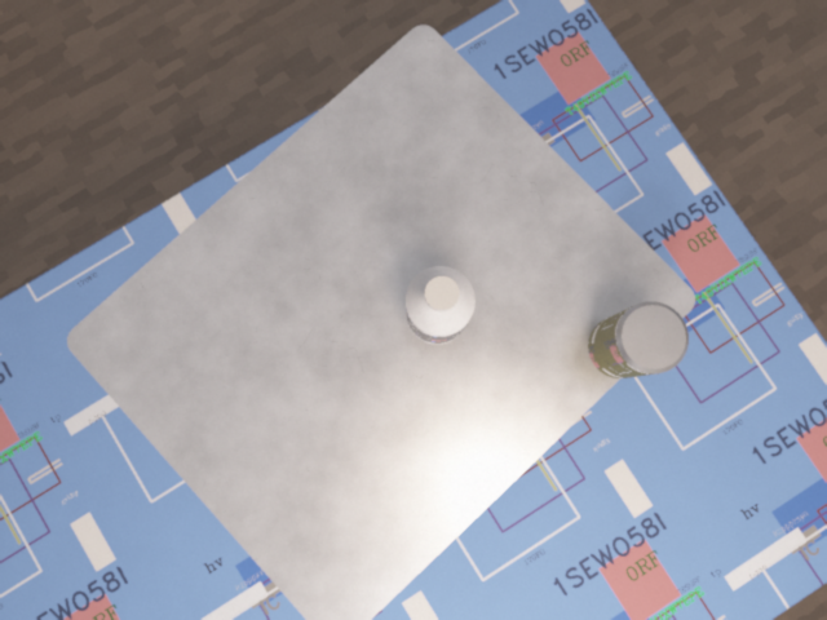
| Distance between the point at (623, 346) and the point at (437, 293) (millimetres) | 176 mm |
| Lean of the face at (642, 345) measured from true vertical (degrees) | 90° |
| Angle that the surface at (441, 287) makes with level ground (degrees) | 0° |
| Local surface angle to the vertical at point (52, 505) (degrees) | 90° |
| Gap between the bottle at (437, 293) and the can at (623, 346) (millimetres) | 129 mm |
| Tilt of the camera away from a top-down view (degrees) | 7° |
